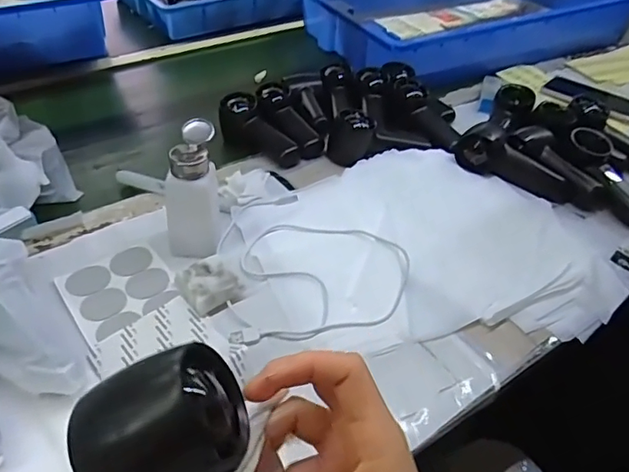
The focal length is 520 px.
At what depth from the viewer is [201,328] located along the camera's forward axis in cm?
51.9

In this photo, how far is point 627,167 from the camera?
0.829 m

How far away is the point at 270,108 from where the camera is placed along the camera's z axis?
830 mm

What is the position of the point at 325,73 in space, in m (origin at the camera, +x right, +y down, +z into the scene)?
(0.018, -0.285, 0.919)

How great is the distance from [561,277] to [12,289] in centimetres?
56.5

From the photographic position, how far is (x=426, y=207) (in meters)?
0.679

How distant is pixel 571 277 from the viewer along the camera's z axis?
59.8cm

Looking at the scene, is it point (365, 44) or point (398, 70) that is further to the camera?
point (365, 44)

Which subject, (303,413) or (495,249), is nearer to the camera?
(303,413)

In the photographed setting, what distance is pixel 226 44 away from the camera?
4.050 ft

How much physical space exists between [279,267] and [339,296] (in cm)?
7.7

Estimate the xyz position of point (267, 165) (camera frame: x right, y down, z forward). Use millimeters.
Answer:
(-69, -103, 761)

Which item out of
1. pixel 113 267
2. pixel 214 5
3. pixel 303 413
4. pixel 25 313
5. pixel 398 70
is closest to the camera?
pixel 303 413

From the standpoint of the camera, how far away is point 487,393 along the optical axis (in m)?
0.502

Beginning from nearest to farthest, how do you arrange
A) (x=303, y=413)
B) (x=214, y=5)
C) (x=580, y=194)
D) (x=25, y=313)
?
1. (x=303, y=413)
2. (x=25, y=313)
3. (x=580, y=194)
4. (x=214, y=5)

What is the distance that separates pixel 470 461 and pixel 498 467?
1.32 inches

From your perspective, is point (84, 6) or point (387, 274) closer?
point (387, 274)

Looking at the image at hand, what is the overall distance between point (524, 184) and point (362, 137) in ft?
0.766

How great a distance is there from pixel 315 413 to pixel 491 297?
14.16 inches

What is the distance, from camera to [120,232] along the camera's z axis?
24.75 inches

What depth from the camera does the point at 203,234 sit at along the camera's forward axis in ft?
1.907

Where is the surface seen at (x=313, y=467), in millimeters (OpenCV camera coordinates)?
(-1, 118, 265)

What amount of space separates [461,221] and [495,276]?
0.297 feet
